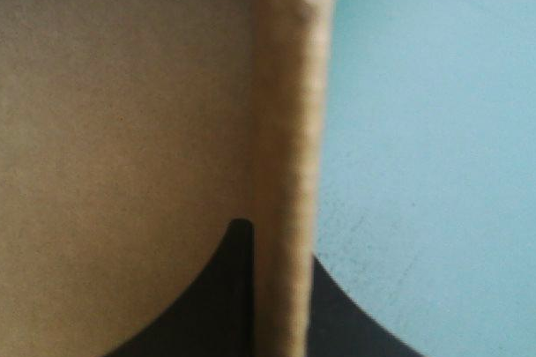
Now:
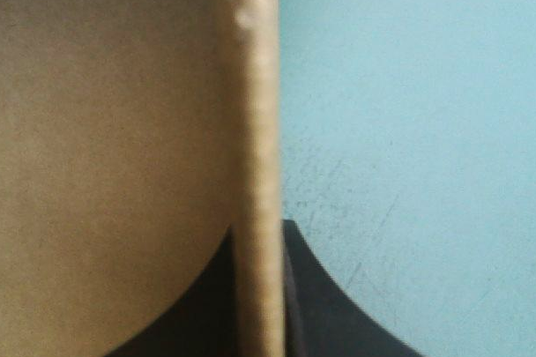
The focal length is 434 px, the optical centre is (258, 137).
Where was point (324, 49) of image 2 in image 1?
[355, 111]
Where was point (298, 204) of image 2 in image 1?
[319, 254]
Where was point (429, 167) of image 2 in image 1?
[448, 232]
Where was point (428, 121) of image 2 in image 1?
[450, 187]
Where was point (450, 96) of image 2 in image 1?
[472, 166]
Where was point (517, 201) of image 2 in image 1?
[533, 274]
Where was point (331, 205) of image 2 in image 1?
[351, 259]
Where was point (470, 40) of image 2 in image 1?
[493, 115]
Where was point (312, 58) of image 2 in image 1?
[343, 118]
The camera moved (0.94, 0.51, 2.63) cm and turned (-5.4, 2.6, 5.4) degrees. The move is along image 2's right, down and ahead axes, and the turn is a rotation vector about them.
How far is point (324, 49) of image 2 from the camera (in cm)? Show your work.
Match in image 1: (355, 111)
Lens distortion: small
Without the rotation = (355, 111) rotated by (5.4, -2.6, -5.4) degrees = (331, 62)
Shift in y = 62 - 49 = 13 px
Pixels from centre = 62 - 137 = -75 px
Depth = (focal length · move down - pixels from centre · move ahead) / shift = (434 · 0.51 - (-75) · 2.63) / 13 = (221.34 - (-197.25)) / 13 = 418.59 / 13 = 32.2 cm
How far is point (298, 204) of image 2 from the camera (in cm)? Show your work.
Match in image 1: (319, 254)
Lens distortion: small
Without the rotation = (319, 254) rotated by (5.4, -2.6, -5.4) degrees = (307, 205)
Shift in x = 307 - 298 = 9 px, too small to triangulate
Depth ≈ 30.2 cm
